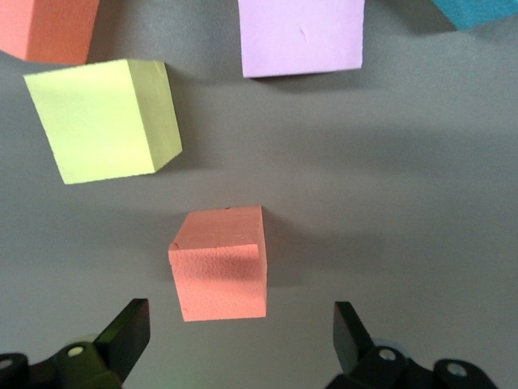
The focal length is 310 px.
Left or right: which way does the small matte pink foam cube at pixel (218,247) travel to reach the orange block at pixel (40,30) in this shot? Left
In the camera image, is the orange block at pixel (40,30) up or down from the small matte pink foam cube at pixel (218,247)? Up
